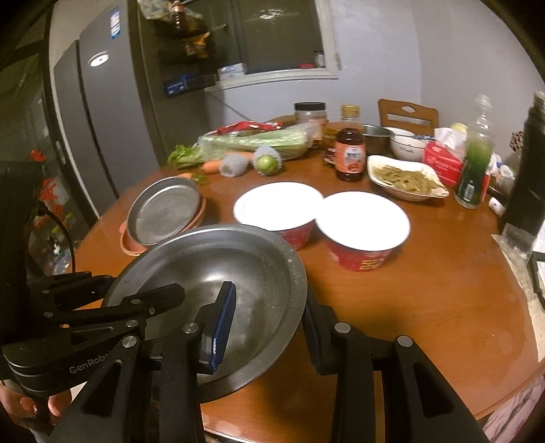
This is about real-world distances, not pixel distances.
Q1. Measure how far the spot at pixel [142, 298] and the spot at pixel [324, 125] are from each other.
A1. 0.472m

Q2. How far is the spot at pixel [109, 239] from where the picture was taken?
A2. 0.342m

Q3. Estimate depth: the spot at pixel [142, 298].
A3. 0.118m

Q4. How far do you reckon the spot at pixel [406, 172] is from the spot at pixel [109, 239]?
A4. 0.627m

